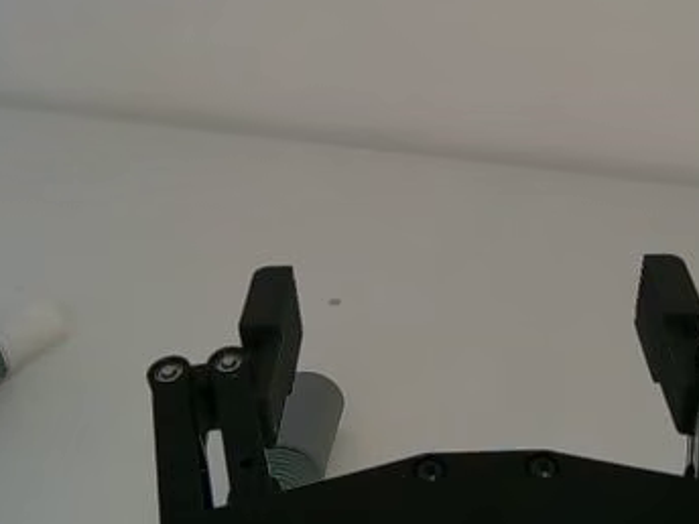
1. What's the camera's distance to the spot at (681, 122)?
419 millimeters
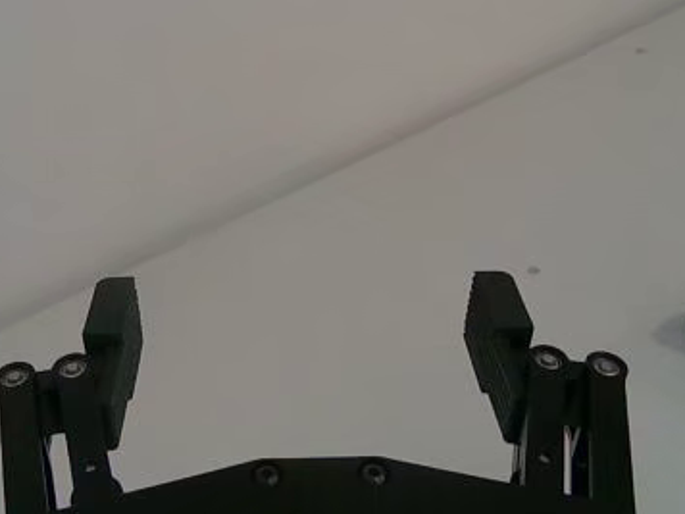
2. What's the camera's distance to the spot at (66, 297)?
455 millimeters
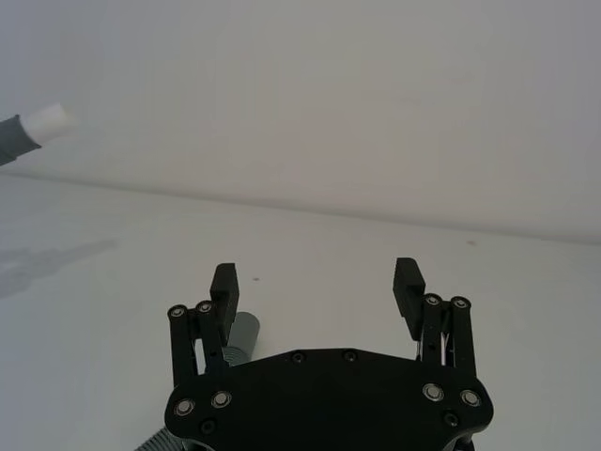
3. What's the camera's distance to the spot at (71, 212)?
457 millimeters
